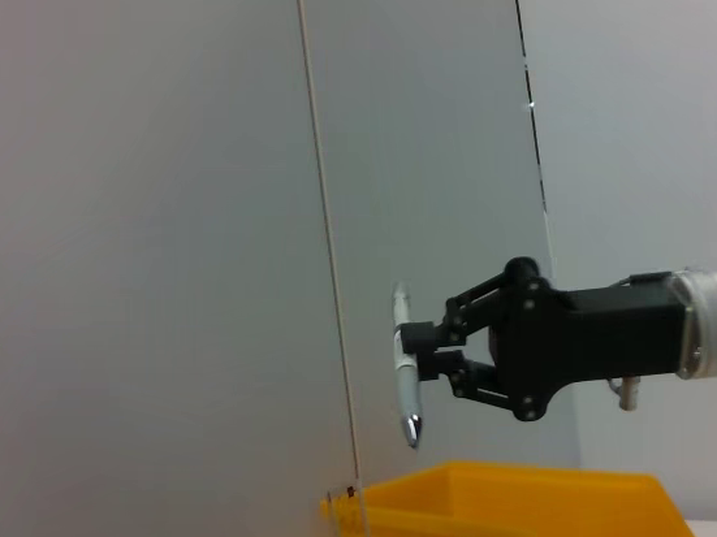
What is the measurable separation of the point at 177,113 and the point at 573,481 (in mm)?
378

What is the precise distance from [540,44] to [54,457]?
749 mm

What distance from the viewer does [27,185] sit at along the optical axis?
0.450 m

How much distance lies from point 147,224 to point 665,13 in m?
0.643

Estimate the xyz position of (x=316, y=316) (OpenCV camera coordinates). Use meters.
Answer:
(-0.032, 0.038, 0.616)

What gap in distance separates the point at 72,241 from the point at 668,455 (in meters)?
0.685

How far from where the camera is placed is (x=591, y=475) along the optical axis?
1.835ft

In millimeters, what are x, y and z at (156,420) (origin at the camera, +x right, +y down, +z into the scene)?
(-124, 94, 490)

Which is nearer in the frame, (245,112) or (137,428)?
(137,428)

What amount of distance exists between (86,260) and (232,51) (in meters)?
0.208

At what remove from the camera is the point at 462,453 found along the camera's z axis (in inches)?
29.18

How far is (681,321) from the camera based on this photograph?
1.188ft

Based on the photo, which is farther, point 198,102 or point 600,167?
point 600,167

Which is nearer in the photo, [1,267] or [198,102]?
[1,267]

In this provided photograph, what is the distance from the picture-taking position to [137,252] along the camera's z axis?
49.8 cm

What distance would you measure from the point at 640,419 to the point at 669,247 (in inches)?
7.64

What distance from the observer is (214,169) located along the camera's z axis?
0.559 m

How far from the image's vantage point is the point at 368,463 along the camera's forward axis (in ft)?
2.089

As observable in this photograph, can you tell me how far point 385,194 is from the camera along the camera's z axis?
712 mm

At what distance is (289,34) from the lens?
64.4 centimetres

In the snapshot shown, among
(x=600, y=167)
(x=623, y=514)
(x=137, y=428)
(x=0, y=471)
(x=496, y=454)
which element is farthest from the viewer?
(x=600, y=167)

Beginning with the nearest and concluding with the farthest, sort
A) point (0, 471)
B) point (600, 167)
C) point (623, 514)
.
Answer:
point (0, 471), point (623, 514), point (600, 167)

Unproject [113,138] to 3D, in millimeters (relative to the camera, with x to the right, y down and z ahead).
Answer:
(-152, -81, 498)
